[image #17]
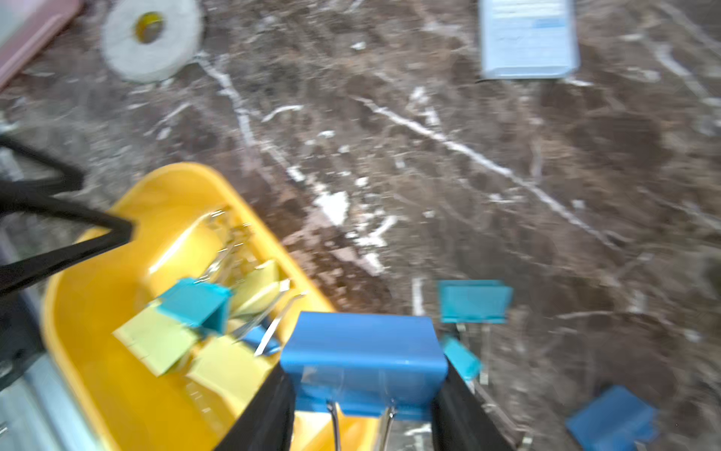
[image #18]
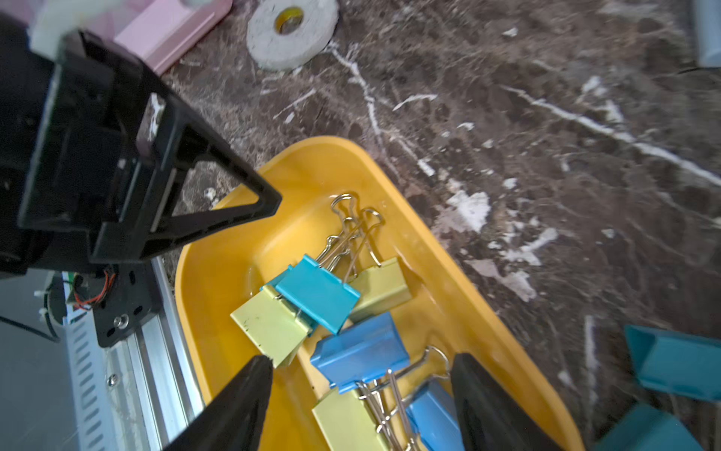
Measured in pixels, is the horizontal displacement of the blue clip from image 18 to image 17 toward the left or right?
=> Left.
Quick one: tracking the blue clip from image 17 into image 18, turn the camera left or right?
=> Right.
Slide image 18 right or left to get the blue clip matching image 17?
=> Left.
